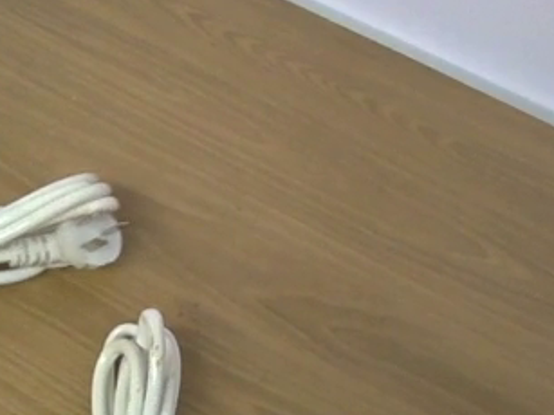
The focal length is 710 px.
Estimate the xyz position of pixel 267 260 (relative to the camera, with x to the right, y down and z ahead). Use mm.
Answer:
(-5, 31, 405)

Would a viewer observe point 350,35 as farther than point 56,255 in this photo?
Yes

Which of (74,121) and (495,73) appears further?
(495,73)

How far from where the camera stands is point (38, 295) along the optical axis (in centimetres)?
36.5

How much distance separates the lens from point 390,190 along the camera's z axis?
45.4 cm

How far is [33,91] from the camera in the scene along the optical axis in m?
0.446

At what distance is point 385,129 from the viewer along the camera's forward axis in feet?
1.590

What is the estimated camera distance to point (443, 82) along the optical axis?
522 mm

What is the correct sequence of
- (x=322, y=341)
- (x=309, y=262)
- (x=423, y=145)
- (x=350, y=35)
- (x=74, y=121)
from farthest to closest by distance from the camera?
(x=350, y=35) > (x=423, y=145) > (x=74, y=121) > (x=309, y=262) > (x=322, y=341)

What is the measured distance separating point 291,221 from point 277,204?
14 mm

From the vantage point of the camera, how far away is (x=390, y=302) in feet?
1.328

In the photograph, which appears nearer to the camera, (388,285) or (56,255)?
(56,255)

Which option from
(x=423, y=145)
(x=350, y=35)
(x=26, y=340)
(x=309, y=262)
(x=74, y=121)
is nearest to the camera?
(x=26, y=340)

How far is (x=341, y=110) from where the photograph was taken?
19.14 inches

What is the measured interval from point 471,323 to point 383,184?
0.340 feet

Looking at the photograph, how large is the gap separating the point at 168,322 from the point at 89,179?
0.286 feet

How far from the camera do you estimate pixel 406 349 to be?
389mm

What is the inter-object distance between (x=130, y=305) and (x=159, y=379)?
0.244ft

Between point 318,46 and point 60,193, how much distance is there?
24.2cm

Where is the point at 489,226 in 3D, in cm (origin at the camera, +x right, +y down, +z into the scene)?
(13.3, 1.2, 45.2)

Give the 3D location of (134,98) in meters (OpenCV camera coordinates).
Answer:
(-0.092, -0.070, 0.458)

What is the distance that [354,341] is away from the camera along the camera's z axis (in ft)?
1.264

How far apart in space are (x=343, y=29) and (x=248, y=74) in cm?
9.1
